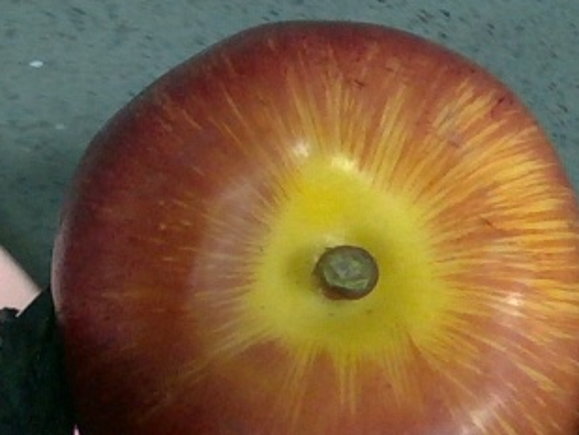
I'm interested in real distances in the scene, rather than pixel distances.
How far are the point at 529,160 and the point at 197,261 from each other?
4.0 centimetres

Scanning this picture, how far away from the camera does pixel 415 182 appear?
0.276ft

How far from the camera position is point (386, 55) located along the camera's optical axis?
0.296 feet

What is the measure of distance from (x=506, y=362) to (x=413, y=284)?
0.013 meters

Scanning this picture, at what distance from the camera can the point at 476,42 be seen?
267mm

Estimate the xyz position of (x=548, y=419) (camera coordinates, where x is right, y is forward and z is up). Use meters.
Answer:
(0.027, 0.082, -0.021)

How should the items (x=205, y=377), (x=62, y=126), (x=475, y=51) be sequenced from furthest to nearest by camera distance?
(x=475, y=51) > (x=62, y=126) > (x=205, y=377)

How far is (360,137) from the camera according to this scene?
0.279ft

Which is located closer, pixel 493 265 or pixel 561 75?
pixel 493 265

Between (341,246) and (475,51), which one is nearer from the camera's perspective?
(341,246)

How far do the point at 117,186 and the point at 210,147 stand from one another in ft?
0.040

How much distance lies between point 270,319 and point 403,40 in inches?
1.54

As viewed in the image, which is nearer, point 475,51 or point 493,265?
point 493,265

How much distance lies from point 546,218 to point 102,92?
0.568ft

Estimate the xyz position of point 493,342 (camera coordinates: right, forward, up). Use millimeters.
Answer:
(21, 81, -13)

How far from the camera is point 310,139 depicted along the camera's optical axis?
84 millimetres

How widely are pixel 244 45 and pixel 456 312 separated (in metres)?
0.041

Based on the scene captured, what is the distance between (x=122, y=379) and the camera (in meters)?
0.082

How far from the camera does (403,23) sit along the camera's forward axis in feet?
0.864

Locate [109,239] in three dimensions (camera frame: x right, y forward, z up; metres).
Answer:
(-0.021, 0.085, -0.002)

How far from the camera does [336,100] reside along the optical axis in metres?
0.086

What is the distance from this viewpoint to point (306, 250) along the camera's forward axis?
82 millimetres

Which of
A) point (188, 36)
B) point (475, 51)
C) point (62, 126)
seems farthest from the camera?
point (475, 51)
